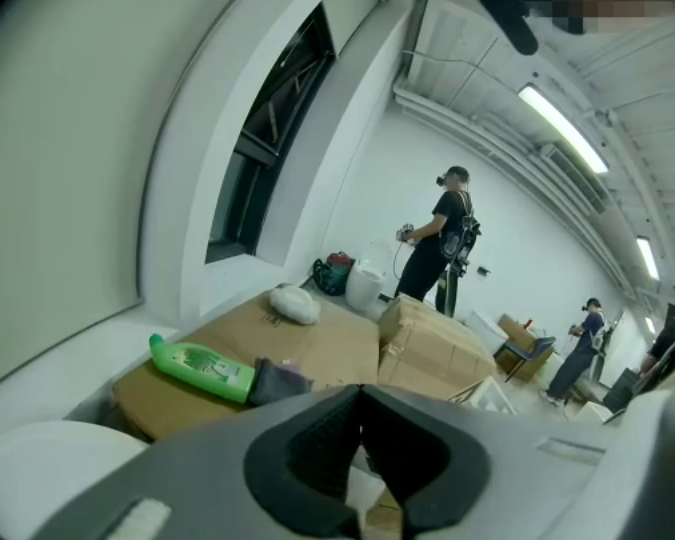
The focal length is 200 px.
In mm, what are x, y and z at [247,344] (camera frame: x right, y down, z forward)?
(-239, 190, 488)

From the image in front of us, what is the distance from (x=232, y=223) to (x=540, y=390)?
15.288ft

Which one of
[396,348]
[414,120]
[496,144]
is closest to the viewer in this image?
[396,348]

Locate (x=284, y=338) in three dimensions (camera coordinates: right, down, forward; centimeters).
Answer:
(-15.9, 19.8, 57.1)

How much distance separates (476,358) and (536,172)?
277.2 centimetres

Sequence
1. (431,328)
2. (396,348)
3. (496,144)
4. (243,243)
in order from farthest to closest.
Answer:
(496,144) → (243,243) → (431,328) → (396,348)

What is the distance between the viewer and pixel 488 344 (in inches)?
83.38

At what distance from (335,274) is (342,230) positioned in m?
0.65

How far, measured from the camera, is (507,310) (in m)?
2.63

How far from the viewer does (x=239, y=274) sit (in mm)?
1087

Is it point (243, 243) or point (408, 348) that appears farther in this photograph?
point (243, 243)

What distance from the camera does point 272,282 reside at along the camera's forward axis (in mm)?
1281

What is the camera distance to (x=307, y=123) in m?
1.15

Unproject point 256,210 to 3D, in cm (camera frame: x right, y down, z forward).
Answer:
(-54.0, -40.3, 130.7)

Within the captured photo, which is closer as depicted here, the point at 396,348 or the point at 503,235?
the point at 396,348

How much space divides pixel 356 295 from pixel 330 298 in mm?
330

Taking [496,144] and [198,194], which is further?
[496,144]

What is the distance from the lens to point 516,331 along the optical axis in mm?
2292

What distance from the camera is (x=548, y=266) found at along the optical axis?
2349 millimetres

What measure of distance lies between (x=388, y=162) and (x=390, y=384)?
8.796 ft

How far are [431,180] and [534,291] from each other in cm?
260.9

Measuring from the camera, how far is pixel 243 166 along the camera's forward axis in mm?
1241

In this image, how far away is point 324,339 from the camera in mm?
639
